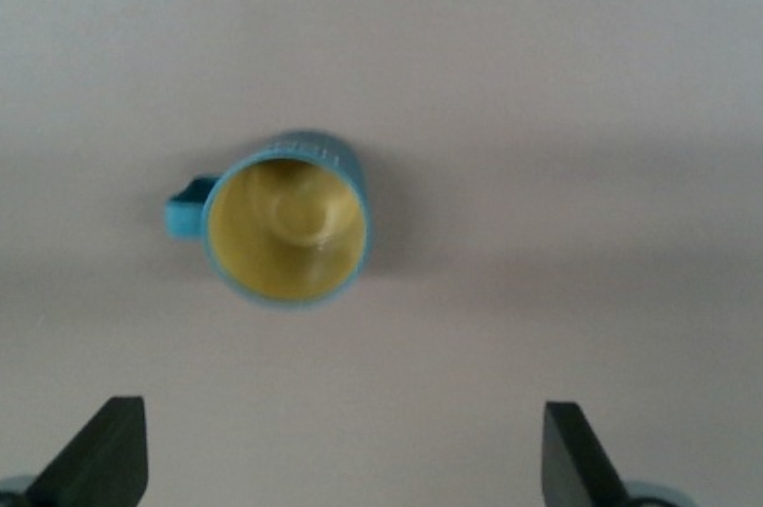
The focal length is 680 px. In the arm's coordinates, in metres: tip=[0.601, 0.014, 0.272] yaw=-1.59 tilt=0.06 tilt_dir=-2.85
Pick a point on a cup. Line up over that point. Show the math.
Cup: at (282, 222)
Going straight down, the gripper lands at: (364, 210)
Error right in the picture ≈ -0.054 m
Error up in the picture ≈ -0.022 m
Picture right, in the arm's axes = (cos(yaw), sin(yaw)) = (cos(-1.59), sin(-1.59)) = (-0.019, -1.000)
Picture up, in the arm's axes = (-sin(yaw), cos(yaw)) = (1.000, -0.019)
Move = error right × picture right + error up × picture up = -0.054 × (-0.019, -1.000) + (-0.022) × (1.000, -0.019) = (-0.021, 0.054) m
Target = tip + move = (0.601, 0.014) + (-0.021, 0.054) = (0.580, 0.068) m
Distance to move = √((-0.021)² + 0.054²) = 0.058 m
Lined up before the move (within 0.02 m)? 0.058 ≥ 0.02, so no
